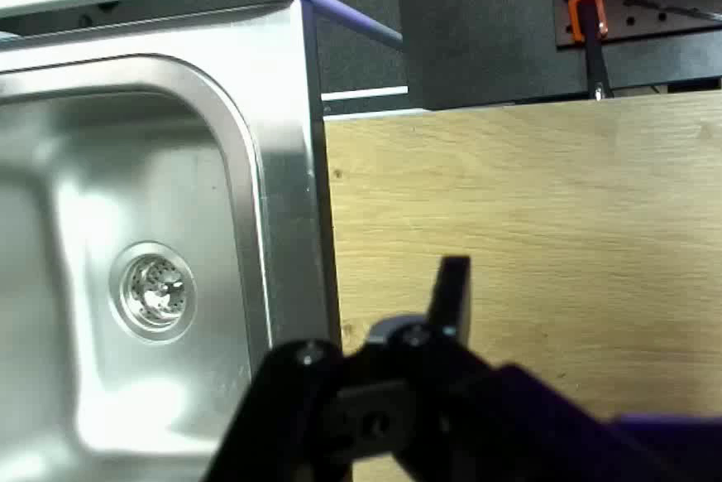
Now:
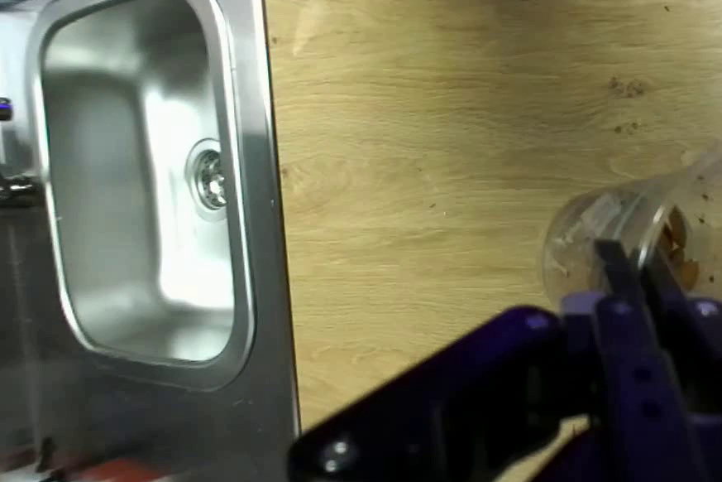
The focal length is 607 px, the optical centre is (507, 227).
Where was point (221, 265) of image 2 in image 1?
[170, 397]
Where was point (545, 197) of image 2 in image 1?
[707, 371]
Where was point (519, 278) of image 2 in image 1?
hidden
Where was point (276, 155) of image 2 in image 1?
[331, 305]
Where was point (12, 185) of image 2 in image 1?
out of view
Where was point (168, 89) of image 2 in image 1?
[88, 179]
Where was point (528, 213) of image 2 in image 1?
[684, 387]
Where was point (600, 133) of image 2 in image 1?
out of view
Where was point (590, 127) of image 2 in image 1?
out of view
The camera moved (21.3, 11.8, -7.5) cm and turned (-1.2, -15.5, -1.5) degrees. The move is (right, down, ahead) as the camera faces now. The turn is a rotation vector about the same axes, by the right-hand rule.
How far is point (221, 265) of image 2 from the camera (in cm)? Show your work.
Match in image 1: (170, 397)
Lens distortion: small
Corrected for the turn = (170, 397) rotated by (1.2, 15.5, 1.5) degrees = (358, 361)
Disparity in x = 358 - 221 = 137 px
Pixels from centre = 358 - 507 = -149 px
Depth = (focal length * move right - pixels from centre * move ahead) / disparity = (607 * 21.3 - (-149) * (-7.5)) / 137 = (12929.1 - 1117.5) / 137 = 11811.6 / 137 = 86.2 cm
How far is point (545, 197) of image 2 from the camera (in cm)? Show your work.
Match in image 1: (707, 371)
Lens distortion: small
Corrected for the turn = (707, 371) rotated by (1.2, 15.5, 1.5) degrees = (906, 385)
Disparity in x = 906 - 545 = 361 px
Pixels from centre = 906 - 507 = 399 px
Depth = (focal length * move right - pixels from centre * move ahead) / disparity = (607 * 21.3 - 399 * (-7.5)) / 361 = (12929.1 - (-2992.5)) / 361 = 15921.6 / 361 = 44.1 cm
